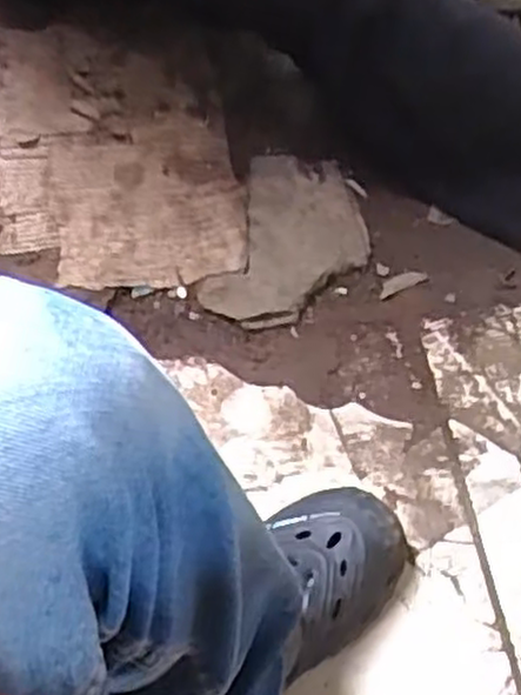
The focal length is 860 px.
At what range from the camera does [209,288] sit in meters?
0.861

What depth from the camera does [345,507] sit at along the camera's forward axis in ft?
2.235

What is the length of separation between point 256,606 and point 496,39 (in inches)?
22.10

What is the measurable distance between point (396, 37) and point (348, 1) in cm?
5.2

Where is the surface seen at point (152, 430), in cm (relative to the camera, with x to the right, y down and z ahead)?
(-3.8, 3.0, 31.1)

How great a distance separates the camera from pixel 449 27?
0.774 m

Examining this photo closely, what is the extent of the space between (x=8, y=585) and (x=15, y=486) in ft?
0.110

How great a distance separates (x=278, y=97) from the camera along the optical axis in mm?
1006

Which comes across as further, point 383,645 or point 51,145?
point 51,145

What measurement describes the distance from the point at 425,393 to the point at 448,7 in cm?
35.2

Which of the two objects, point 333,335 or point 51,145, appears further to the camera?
point 51,145

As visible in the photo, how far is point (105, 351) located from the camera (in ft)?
0.976

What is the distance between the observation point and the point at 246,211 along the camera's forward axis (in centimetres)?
89.7

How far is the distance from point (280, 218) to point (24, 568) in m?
0.660

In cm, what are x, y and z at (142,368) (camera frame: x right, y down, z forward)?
(-4.1, 0.8, 31.3)

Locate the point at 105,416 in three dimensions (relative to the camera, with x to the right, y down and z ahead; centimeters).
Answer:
(-4.9, 2.3, 28.4)

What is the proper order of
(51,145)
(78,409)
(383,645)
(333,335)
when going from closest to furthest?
(78,409) < (383,645) < (333,335) < (51,145)

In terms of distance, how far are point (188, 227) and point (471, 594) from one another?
46.2cm

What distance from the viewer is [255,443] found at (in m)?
0.787

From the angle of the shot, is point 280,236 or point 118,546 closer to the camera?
point 118,546

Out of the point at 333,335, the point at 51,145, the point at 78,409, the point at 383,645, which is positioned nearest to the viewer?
the point at 78,409

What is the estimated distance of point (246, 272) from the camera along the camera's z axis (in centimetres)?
85.9

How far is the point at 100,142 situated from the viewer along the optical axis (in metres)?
0.962
